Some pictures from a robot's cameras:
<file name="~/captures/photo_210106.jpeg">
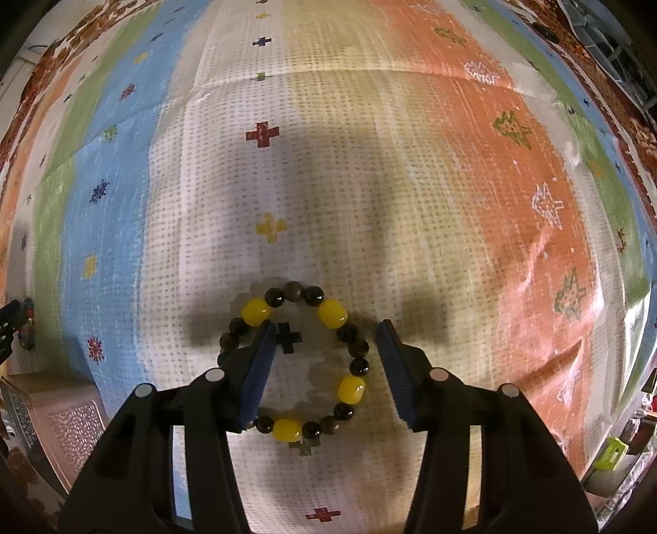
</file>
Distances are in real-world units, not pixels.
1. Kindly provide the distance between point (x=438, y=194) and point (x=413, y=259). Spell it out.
Forty-four millimetres
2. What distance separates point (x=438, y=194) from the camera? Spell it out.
One hundred thirty-three millimetres
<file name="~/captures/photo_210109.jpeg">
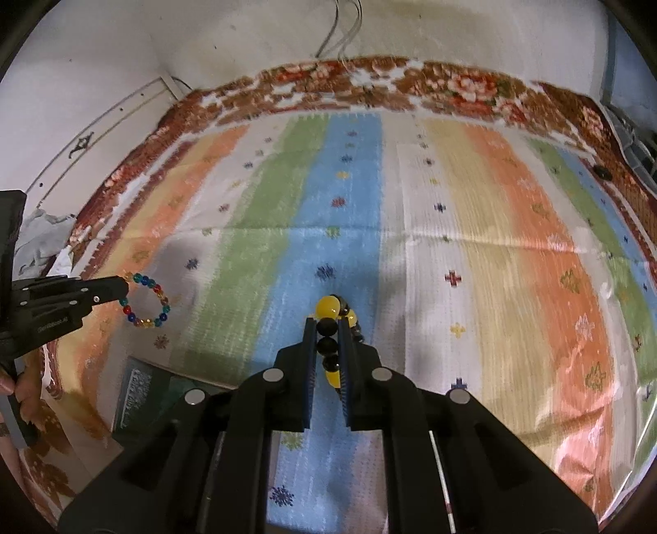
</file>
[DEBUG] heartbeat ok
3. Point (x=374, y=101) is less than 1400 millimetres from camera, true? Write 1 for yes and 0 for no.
1
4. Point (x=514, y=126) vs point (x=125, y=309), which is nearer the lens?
Point (x=125, y=309)
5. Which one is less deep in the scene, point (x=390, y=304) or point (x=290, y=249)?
Point (x=390, y=304)
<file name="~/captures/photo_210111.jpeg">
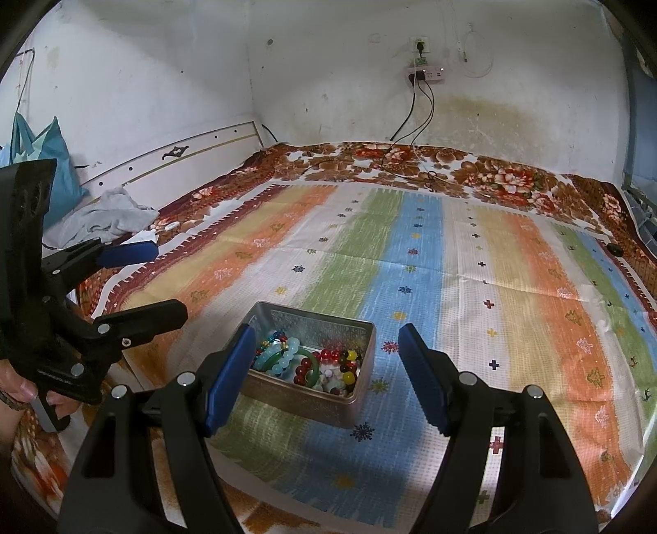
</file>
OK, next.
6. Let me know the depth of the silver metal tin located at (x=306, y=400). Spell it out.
Two hundred four millimetres
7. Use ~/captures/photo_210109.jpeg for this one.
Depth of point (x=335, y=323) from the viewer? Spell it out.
One hundred twenty-two millimetres
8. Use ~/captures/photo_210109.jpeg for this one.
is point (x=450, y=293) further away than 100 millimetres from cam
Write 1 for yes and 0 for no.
1
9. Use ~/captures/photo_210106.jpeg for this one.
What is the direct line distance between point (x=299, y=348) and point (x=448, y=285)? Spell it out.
Eighty-three millimetres
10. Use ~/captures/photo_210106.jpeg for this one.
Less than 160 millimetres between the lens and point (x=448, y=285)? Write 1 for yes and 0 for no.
1
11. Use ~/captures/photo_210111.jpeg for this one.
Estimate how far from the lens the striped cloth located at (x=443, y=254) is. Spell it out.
Four hundred seventy millimetres
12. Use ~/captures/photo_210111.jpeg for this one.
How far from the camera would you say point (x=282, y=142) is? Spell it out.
One thousand three hundred eighty-five millimetres
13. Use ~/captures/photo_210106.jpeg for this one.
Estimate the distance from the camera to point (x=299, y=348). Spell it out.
One hundred nineteen millimetres
